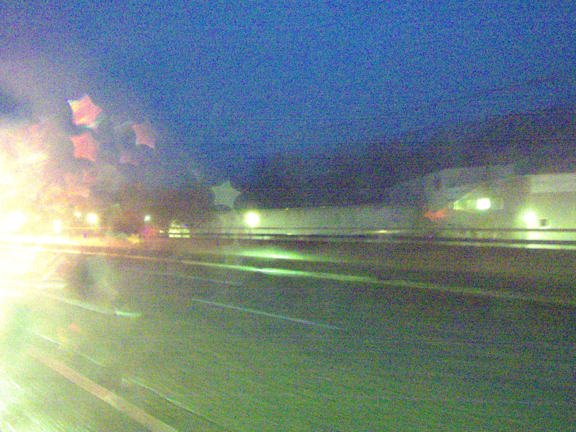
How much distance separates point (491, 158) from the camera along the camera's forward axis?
39114mm

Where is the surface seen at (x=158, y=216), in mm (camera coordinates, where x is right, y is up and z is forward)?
(-19978, -158, 55903)

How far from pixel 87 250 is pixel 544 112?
1726 cm

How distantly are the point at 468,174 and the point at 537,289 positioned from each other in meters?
59.4

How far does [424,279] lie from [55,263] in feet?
40.3

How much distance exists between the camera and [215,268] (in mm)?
10974

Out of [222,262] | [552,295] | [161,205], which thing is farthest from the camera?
[161,205]

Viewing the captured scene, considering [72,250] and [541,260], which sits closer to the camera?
[541,260]

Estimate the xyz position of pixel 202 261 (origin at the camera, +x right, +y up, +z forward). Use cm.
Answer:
(-274, -142, 1163)

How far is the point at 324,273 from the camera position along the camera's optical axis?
904 cm

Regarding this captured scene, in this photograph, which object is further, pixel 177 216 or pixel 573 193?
pixel 177 216

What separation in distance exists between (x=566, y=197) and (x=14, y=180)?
48.3 m

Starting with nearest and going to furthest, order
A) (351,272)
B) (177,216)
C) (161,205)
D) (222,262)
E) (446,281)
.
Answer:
(446,281), (351,272), (222,262), (177,216), (161,205)

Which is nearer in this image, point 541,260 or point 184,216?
point 541,260

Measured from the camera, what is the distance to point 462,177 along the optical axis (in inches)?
2391

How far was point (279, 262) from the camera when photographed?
391 inches

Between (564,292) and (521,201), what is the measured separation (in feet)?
118

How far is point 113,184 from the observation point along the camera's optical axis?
3670cm

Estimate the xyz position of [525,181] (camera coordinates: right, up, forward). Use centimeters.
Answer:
(2214, 315, 3698)

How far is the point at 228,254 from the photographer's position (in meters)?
11.1

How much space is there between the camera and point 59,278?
31.6 ft

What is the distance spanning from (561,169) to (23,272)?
4215cm

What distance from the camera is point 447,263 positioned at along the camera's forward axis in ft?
25.0
